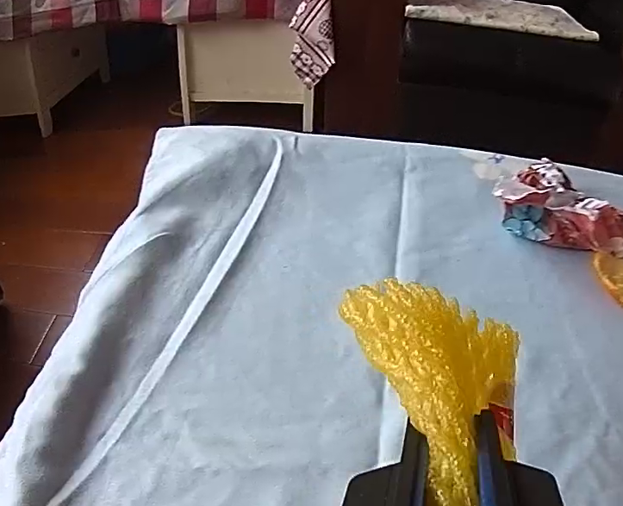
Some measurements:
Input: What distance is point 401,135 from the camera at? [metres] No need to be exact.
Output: In this image, the depth of point 401,135 is roughly 1.3 m.
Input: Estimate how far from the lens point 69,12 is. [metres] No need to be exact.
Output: The depth at point 69,12 is 1.3 m.
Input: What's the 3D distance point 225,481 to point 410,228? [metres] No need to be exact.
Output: Straight-line distance, point 225,481 to point 410,228: 0.2 m.
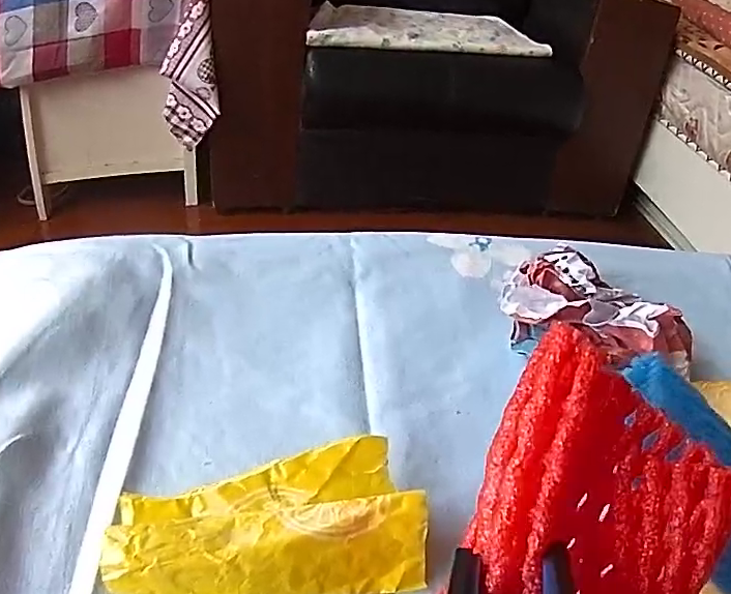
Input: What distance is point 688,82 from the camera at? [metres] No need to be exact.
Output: In this image, the depth of point 688,82 is roughly 1.1 m.
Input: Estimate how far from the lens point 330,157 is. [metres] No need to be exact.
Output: The depth at point 330,157 is 1.2 m.
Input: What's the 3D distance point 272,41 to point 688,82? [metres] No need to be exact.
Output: Straight-line distance, point 272,41 to point 688,82: 0.8 m.
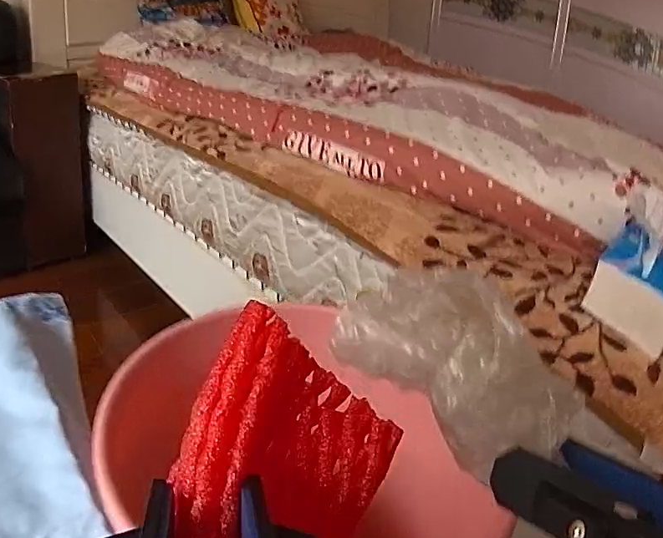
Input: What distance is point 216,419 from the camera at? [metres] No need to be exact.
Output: In this image, the depth of point 216,419 is roughly 0.1 m.
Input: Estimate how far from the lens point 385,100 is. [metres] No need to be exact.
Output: The depth at point 385,100 is 0.8 m.
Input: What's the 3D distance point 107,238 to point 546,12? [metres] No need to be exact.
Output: Straight-line distance, point 107,238 to point 546,12: 2.5 m.
